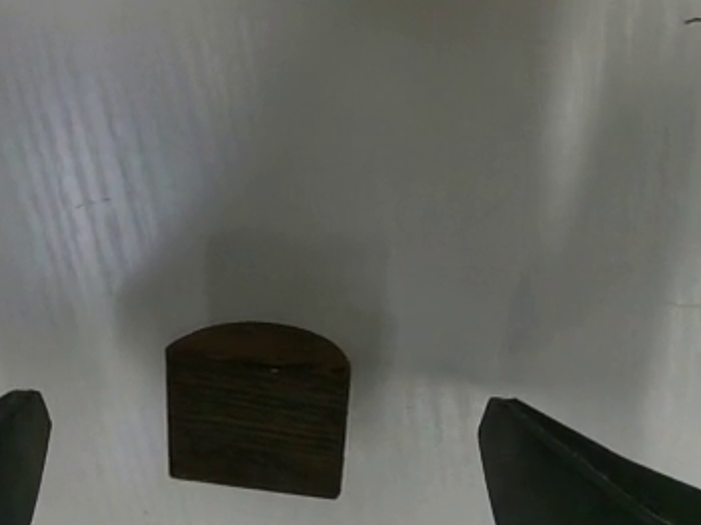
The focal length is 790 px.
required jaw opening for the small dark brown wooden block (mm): 35
